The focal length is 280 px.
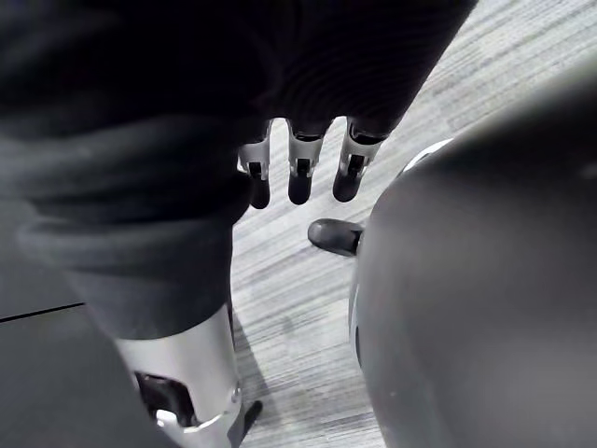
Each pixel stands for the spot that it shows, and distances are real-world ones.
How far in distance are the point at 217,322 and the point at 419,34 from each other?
9.6cm

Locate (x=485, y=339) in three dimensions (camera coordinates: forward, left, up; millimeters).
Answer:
(84, -58, -31)

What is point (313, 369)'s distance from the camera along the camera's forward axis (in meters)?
0.633

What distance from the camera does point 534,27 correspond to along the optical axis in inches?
18.51

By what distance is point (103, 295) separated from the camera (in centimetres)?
6.8

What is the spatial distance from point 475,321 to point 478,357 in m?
0.011

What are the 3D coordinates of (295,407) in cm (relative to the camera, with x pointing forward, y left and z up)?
(65.0, -1.2, -39.7)

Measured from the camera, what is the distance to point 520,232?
0.085 metres

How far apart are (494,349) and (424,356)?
1.10 inches

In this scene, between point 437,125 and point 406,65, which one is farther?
point 437,125

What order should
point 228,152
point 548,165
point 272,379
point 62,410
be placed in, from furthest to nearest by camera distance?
point 272,379 → point 62,410 → point 548,165 → point 228,152

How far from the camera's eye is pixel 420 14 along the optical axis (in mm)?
67

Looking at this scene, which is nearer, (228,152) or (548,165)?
(228,152)

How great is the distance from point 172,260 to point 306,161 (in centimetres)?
13.8

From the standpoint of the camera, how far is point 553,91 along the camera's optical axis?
82 mm

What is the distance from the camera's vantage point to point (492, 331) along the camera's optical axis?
0.271ft

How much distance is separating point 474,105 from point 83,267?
62.8cm

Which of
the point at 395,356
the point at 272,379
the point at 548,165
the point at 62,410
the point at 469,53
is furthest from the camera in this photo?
the point at 272,379

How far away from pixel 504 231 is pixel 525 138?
36 millimetres

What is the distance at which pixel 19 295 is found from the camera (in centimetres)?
35.0

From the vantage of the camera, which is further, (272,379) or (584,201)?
(272,379)

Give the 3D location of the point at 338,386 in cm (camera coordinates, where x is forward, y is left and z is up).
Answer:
(61.8, -10.5, -33.2)

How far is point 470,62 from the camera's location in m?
0.506
